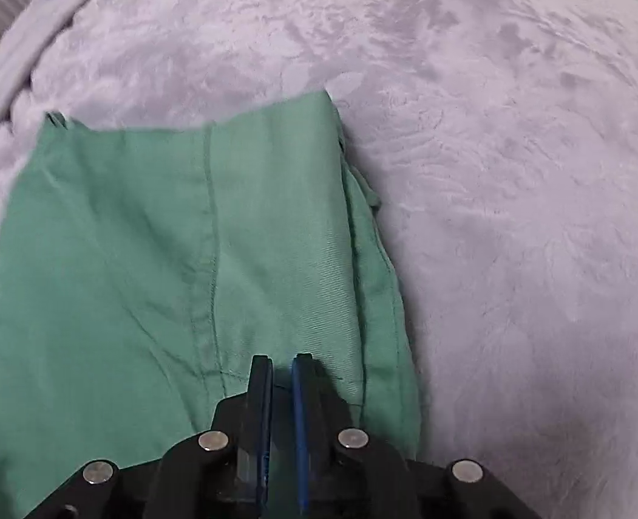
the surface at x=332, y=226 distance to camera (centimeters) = 13.1
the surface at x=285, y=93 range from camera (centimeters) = 21.1
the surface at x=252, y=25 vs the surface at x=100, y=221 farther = surface at x=252, y=25
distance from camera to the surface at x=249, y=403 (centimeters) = 9.1
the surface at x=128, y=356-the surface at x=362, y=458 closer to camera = surface at x=362, y=458
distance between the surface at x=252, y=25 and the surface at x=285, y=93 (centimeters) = 10.5
